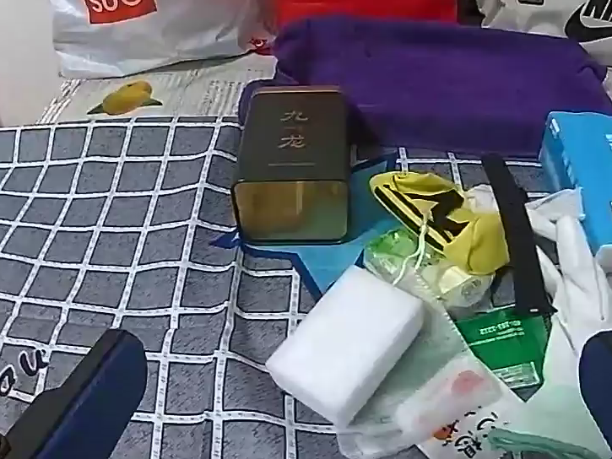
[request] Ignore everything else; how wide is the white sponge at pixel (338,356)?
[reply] I'd estimate 2.1 inches.
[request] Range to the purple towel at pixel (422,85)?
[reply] Close to 21.3 inches.
